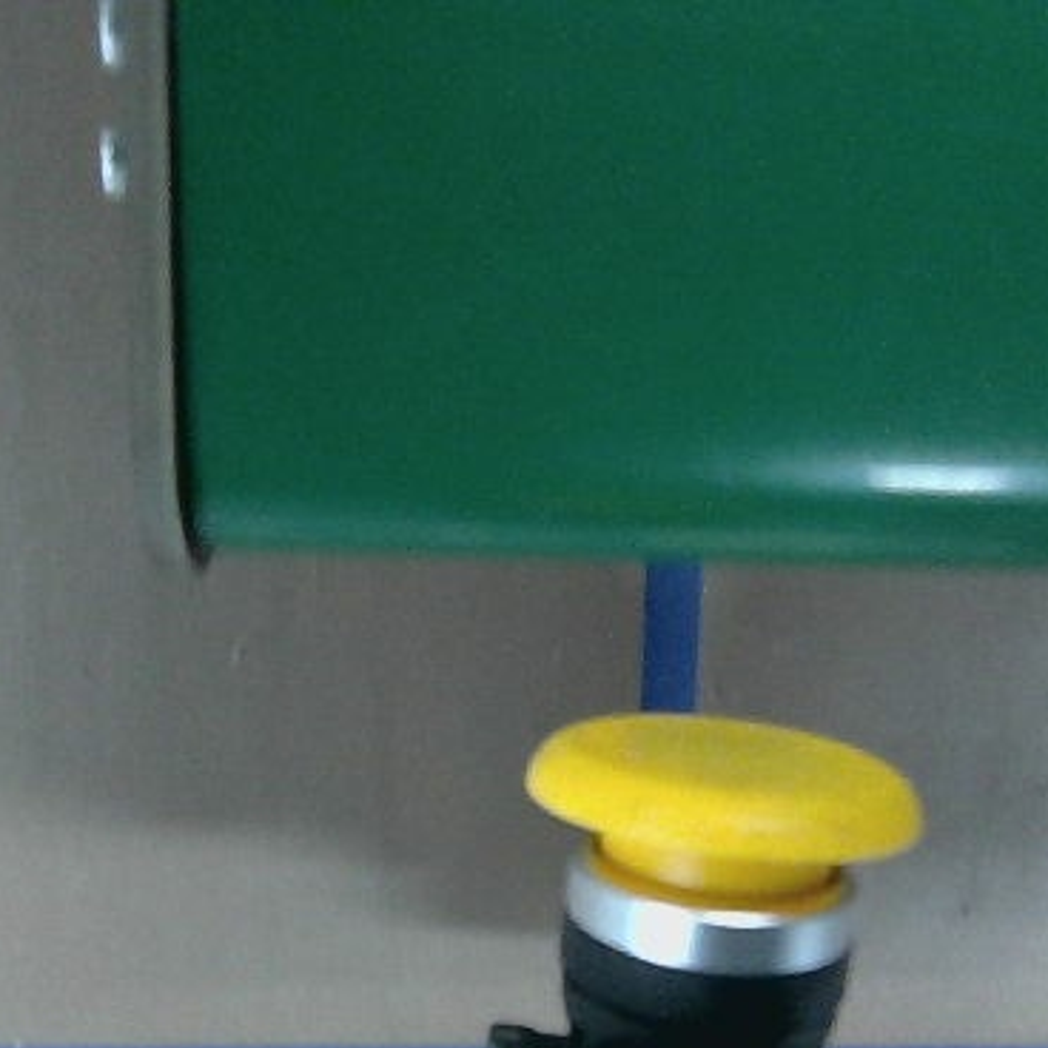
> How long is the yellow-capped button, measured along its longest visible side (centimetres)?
4.2
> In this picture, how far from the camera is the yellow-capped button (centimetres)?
12.6
